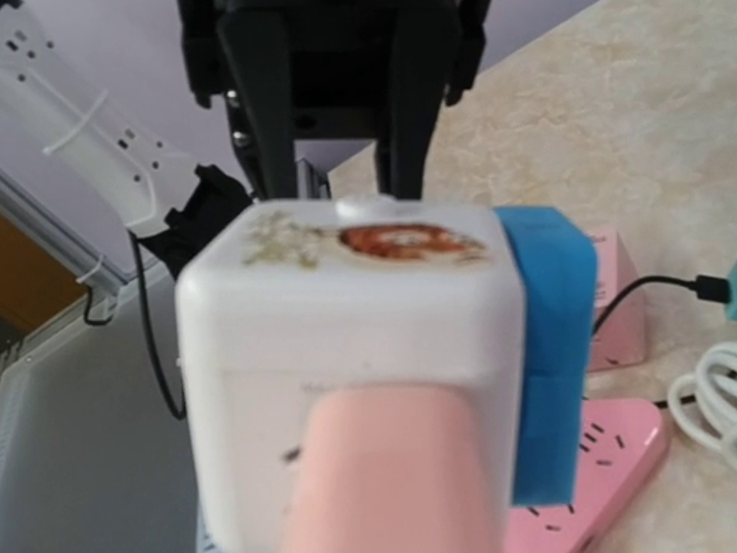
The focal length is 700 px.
How far back from the lens is pixel (242,44)? -> ~19.2 cm
From where this photo was taken, how far away is pixel (457,361)? -> ~10.4 cm
Depth estimate for pixel (275,508), please. -> ~11.3 cm
Can you tell how far pixel (400,514) is from the camera? -> ~7.4 cm
Camera distance of pixel (397,249)? -> ~11.7 cm
Tell which is farther away: pixel (143,541) or pixel (466,82). -> Pixel (143,541)
Judging from the image, how far is pixel (457,361) from pixel (242,44)? -> ~12.8 cm
